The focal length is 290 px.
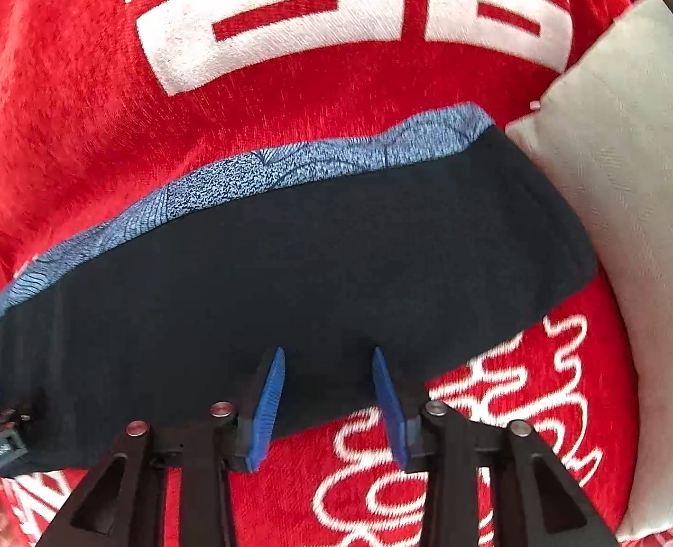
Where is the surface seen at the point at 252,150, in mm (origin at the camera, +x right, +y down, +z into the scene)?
(-54, -81, 173)

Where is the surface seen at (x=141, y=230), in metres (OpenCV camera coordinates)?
(-0.126, -0.028, 0.159)

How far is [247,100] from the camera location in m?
0.140

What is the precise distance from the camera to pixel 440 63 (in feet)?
0.451

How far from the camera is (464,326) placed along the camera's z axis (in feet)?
0.415

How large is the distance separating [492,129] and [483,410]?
0.180 metres

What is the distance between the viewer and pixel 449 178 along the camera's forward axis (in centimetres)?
16.0

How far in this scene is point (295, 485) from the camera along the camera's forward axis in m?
0.105

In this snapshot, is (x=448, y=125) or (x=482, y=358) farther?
(x=448, y=125)

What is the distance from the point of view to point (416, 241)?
0.469ft

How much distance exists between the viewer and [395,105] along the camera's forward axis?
0.537 feet

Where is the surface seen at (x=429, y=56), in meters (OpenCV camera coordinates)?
(0.057, -0.130, 0.133)

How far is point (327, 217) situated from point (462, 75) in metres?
0.133

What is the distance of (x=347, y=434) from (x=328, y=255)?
84mm

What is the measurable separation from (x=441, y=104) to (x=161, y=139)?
18.3 centimetres

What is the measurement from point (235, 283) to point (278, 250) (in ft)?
0.088

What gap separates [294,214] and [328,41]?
99 mm

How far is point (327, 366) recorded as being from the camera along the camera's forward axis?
0.404 ft

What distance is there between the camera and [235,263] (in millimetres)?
145
